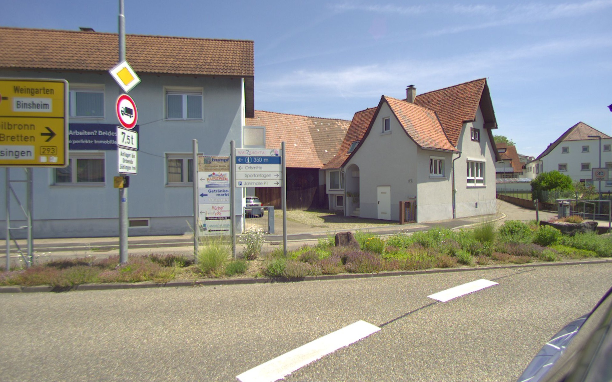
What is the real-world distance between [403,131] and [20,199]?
1812 cm

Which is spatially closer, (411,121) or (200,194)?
(200,194)

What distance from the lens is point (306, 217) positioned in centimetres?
2178

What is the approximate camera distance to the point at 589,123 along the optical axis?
61958 millimetres

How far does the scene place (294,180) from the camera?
2753cm

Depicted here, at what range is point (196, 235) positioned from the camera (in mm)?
6025

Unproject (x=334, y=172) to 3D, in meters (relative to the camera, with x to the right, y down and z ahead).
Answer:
(2.76, -1.21, 26.78)

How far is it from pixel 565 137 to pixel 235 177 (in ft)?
253

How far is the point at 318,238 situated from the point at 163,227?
20.7 ft

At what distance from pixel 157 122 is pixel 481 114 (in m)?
21.3

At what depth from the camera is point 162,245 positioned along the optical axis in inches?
440

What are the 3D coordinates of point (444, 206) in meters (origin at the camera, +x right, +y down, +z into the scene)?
(8.61, 1.13, 19.08)

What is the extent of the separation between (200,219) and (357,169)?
18.0 meters

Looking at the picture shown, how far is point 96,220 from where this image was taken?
41.1 ft

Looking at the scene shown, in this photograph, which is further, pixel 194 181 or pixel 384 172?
pixel 384 172

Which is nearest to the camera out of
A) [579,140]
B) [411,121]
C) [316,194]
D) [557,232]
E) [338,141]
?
[557,232]

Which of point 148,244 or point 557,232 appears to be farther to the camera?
point 148,244

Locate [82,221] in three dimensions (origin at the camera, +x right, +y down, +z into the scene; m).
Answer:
(-8.71, 1.31, 12.54)

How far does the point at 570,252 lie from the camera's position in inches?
265

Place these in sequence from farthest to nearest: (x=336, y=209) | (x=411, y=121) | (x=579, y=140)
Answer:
1. (x=579, y=140)
2. (x=336, y=209)
3. (x=411, y=121)

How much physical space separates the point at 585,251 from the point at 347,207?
15.8 metres

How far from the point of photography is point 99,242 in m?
11.3

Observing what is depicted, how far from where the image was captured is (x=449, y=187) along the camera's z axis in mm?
18674
